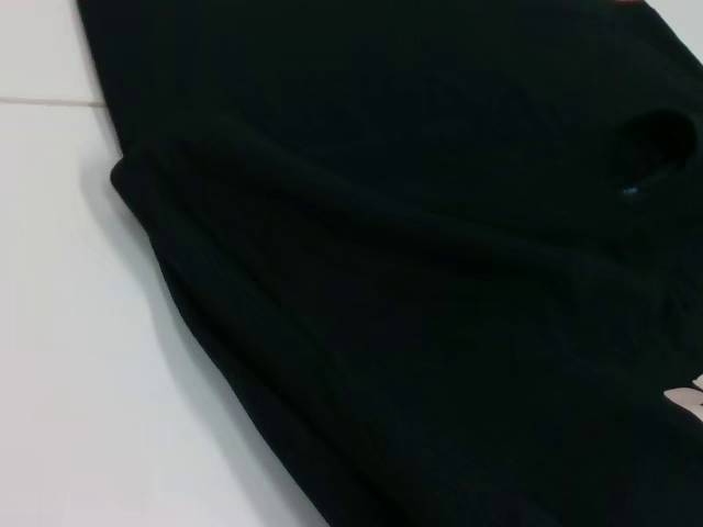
Would the spot at [143, 85] be more than 670 mm from the camera in this shot?
=> No
Which is farther out, the spot at [193, 177] or the spot at [87, 15]?
=> The spot at [87, 15] is further.
what depth is the spot at [564, 325] at
Answer in mm.
=> It's about 313 mm away.
